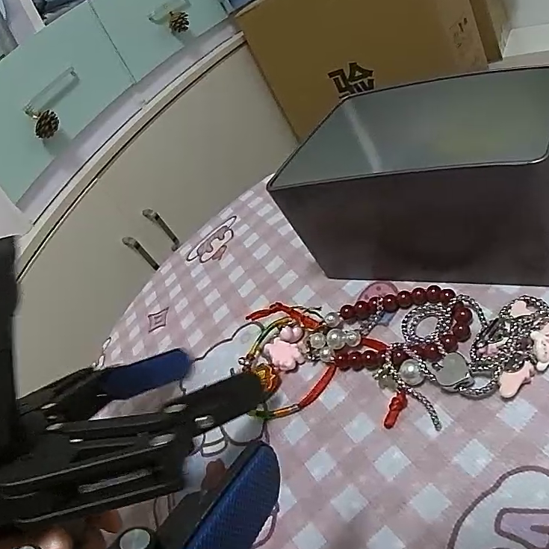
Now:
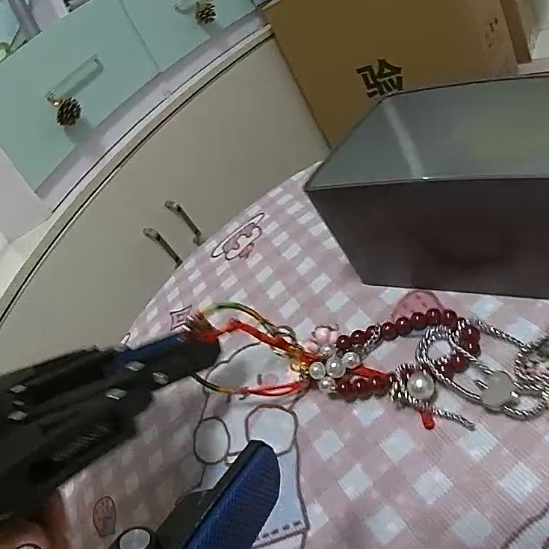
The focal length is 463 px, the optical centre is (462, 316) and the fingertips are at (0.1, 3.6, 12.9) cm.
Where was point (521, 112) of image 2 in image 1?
[474, 106]
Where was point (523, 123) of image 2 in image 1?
[470, 117]
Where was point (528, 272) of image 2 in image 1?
[480, 259]
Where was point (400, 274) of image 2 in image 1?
[361, 267]
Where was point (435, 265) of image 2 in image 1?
[393, 256]
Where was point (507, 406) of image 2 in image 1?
[462, 387]
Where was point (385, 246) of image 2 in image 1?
[344, 240]
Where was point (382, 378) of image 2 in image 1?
[344, 365]
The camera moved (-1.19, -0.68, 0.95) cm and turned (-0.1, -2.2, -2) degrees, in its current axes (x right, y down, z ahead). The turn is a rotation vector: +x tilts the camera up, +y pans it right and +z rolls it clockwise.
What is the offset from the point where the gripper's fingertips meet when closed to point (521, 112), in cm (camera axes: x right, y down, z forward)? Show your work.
In image 1: (474, 106)
Lens distortion: too large to triangulate
Estimated depth: about 19.0 cm
Right of the camera: about 2.6 cm
Down from the camera: about -9.1 cm
Offset = (right, down, depth) - fingertips = (2.6, -9.1, 19.0) - (0.1, 3.6, 12.9) = (2.5, -12.7, 6.1) cm
Between the fingers? no
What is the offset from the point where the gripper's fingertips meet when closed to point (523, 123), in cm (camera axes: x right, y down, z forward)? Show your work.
In image 1: (470, 117)
Lens distortion: too large to triangulate
Estimated depth: about 18.2 cm
Right of the camera: about 2.6 cm
Down from the camera: about -8.1 cm
Offset = (right, down, depth) - fingertips = (2.6, -8.1, 18.2) - (0.1, 3.6, 12.9) = (2.5, -11.7, 5.3) cm
Between the fingers? no
